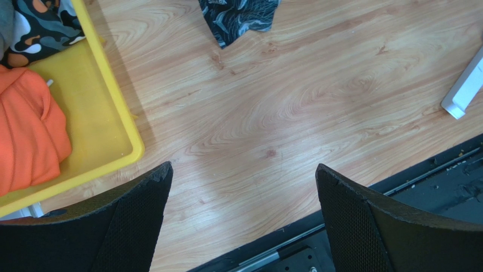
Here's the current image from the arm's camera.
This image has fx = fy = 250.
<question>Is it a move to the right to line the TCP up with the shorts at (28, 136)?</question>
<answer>no</answer>
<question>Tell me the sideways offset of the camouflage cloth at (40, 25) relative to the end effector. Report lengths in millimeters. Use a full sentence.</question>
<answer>The arm's lateral step to align the jaws with the camouflage cloth at (40, 25) is 267 millimeters to the left.</answer>
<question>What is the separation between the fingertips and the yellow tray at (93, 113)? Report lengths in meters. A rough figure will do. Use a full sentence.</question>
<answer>The Euclidean distance from the gripper fingertips to the yellow tray at (93, 113) is 0.32 meters.</answer>
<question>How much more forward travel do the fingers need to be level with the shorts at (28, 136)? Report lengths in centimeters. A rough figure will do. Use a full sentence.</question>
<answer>In the pointing direction, the distance still to close between the jaws and the shorts at (28, 136) is 11 centimeters.</answer>
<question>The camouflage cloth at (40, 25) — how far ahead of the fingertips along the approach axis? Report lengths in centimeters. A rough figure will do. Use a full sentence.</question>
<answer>Only counting the approach direction, the camouflage cloth at (40, 25) is forward of the fingertip plane by 23 centimeters.</answer>
